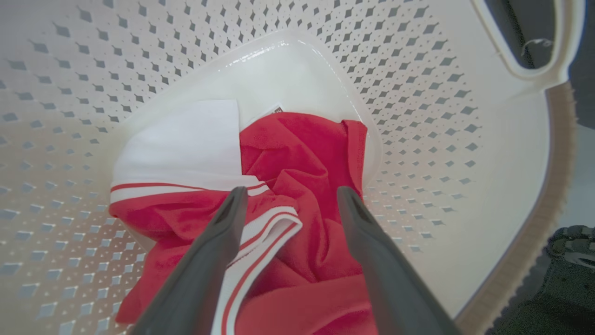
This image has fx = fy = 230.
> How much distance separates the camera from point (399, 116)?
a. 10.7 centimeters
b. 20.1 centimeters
b
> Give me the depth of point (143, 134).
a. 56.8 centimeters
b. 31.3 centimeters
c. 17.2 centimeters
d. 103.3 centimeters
c
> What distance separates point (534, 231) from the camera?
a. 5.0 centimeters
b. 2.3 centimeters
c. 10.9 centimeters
c
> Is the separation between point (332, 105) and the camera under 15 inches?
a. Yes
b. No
a
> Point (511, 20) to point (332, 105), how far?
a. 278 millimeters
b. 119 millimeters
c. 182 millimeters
a
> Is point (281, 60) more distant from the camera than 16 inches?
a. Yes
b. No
b
